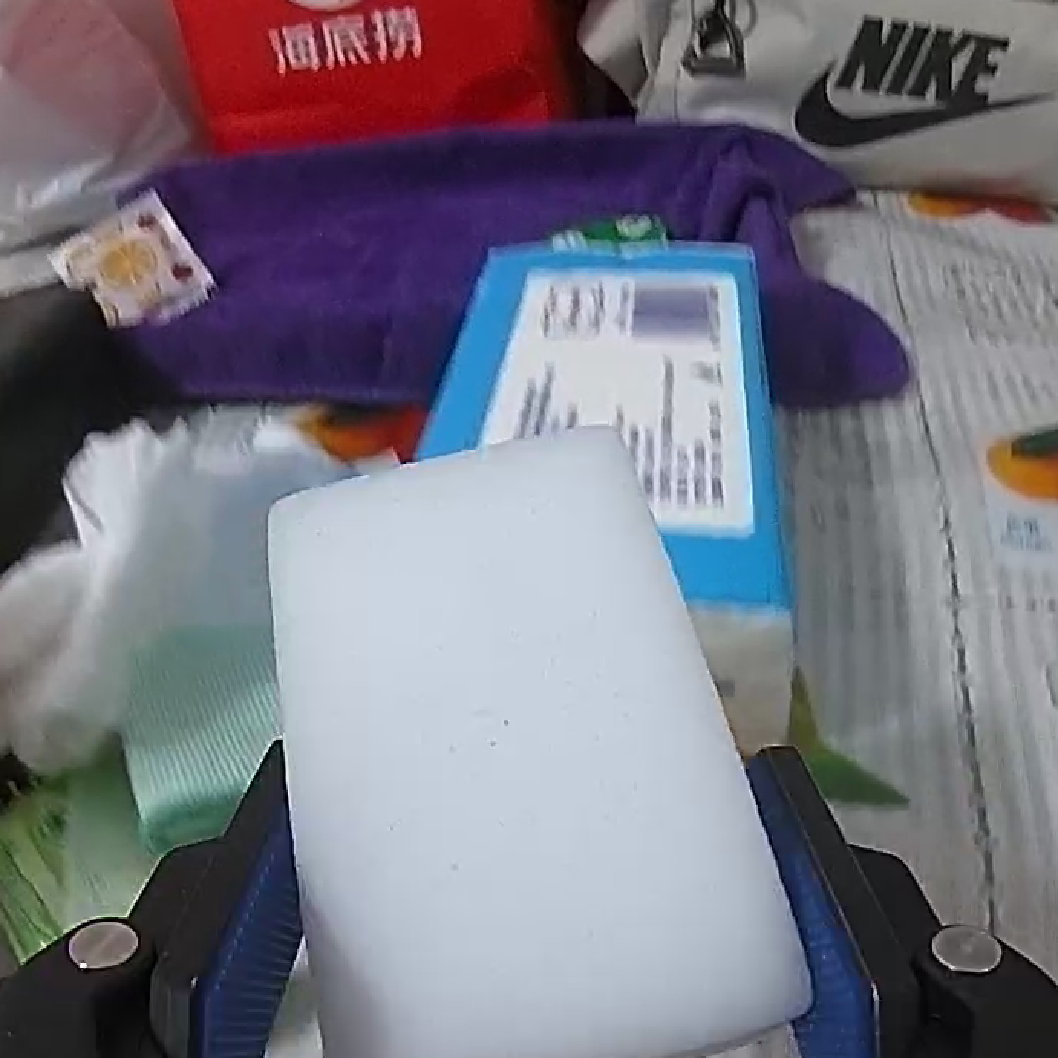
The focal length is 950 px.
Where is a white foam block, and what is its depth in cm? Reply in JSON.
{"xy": [536, 875], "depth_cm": 9.3}
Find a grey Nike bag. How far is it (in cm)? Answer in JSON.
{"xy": [919, 31], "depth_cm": 40.7}
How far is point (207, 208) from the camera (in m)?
0.499
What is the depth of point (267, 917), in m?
0.085
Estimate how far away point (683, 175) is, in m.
0.449
